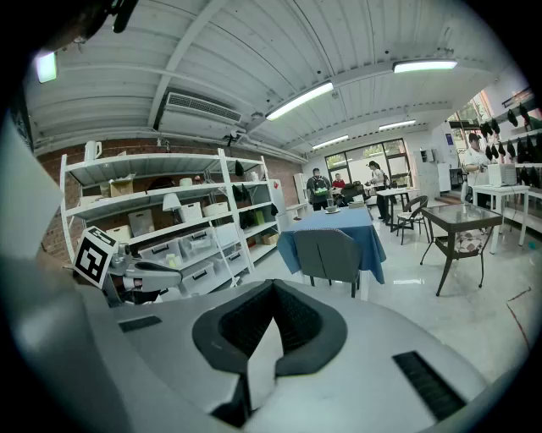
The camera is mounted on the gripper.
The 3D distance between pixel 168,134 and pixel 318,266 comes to 2.68 meters.
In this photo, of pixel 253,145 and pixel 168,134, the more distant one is pixel 253,145.
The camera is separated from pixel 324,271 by 0.76 meters.
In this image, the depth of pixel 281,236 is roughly 0.97 meters.
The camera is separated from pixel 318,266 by 0.78 meters.
